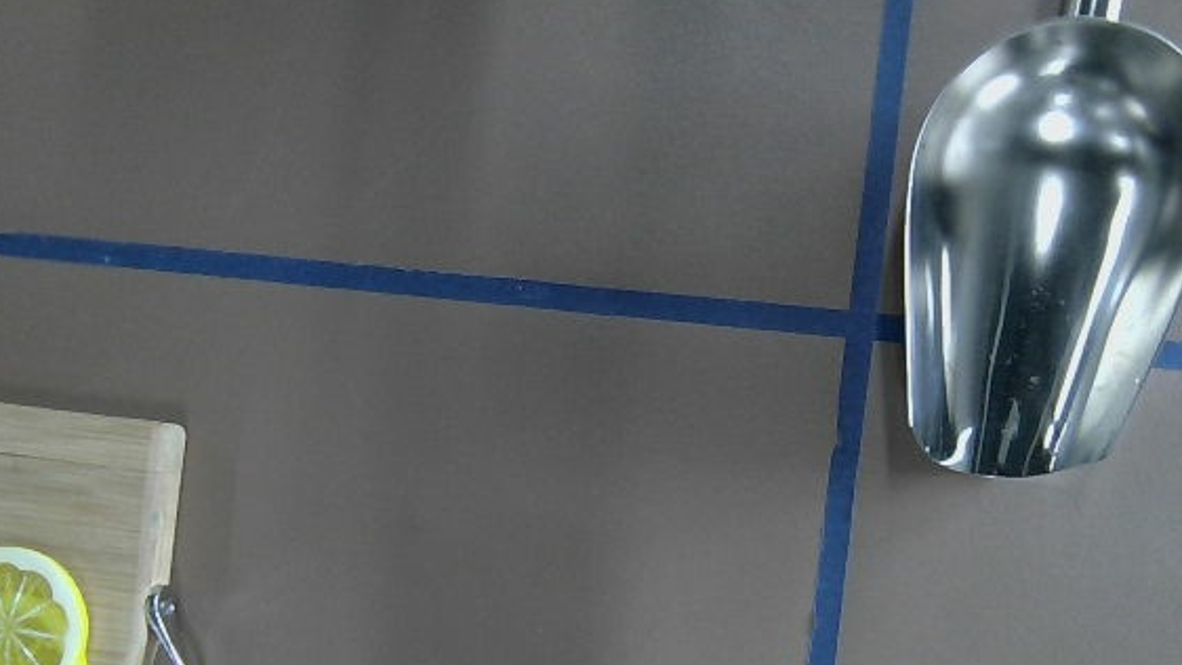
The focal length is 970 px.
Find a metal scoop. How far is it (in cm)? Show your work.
Location: (1065, 173)
Edges: (966, 471), (1116, 21)
Apparent span = sqrt((1116 - 966)^2 + (471 - 21)^2) = 474 px
Physical span ≈ 14.9 cm
Depth = focal length * physical span / apparent span = 970 * 14.9 / 474 = 30.5 cm
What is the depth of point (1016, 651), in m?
0.351
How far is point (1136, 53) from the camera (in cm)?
30.2
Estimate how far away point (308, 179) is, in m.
0.369
